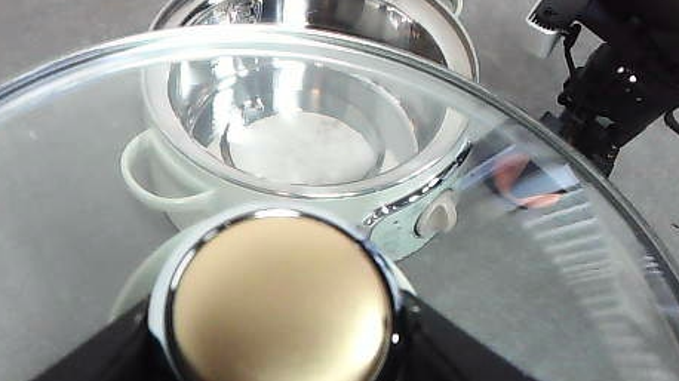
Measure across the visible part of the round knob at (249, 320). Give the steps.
Real size ≈ 3.5 cm
Edges: (171, 320), (392, 320)
Apparent size = 392 - 171 = 221 px
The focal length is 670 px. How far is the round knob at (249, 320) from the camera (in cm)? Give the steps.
Depth = focal length · real size / apparent size = 670 · 3.5 / 221 = 10.6 cm
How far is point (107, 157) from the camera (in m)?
0.536
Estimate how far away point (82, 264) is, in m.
0.512
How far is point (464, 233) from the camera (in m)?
0.531
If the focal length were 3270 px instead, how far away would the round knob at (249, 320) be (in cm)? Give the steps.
Depth = focal length · real size / apparent size = 3270 · 3.5 / 221 = 51.8 cm
